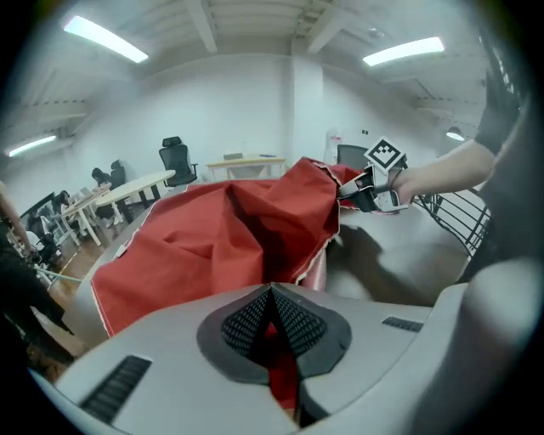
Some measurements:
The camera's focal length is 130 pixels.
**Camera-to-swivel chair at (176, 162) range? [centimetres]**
approximately 190cm

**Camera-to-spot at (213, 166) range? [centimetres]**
approximately 142cm

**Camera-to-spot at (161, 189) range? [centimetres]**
approximately 226cm

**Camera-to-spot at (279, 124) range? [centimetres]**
approximately 205cm

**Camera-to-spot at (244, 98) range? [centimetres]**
approximately 170cm

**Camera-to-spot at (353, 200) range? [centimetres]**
approximately 30cm

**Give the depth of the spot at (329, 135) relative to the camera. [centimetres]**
approximately 220cm

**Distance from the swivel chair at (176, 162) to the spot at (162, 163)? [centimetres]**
approximately 47cm

